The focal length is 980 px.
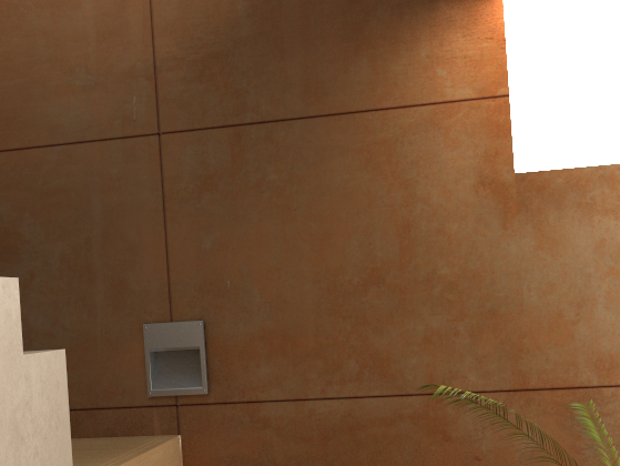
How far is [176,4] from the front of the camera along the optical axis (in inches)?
139

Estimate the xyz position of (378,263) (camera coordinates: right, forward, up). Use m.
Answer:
(0.23, 3.37, -0.11)

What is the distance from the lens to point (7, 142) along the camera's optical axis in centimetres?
360

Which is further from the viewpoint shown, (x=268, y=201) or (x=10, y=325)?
(x=268, y=201)

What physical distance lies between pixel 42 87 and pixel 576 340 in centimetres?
207

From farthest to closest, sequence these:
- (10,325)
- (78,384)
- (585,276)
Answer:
(78,384), (585,276), (10,325)

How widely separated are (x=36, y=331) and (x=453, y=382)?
1509 millimetres

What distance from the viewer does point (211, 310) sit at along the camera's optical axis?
345cm

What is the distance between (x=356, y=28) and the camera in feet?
11.3

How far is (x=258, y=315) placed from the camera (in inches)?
135

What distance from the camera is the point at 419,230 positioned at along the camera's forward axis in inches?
132

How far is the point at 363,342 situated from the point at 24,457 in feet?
4.76

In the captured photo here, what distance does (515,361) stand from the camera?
3288 millimetres

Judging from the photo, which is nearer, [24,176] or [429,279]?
[429,279]

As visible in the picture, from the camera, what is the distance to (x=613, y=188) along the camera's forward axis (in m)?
3.28

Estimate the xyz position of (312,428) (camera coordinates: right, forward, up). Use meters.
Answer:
(0.01, 3.37, -0.68)

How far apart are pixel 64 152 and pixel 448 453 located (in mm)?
1728

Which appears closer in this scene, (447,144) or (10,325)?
(10,325)

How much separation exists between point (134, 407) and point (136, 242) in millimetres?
595

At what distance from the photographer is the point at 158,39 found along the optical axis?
354 centimetres

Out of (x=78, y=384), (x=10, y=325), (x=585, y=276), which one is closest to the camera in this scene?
(x=10, y=325)

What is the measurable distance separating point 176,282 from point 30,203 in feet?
2.08

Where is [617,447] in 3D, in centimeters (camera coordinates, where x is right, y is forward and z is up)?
(99, 322, -69)
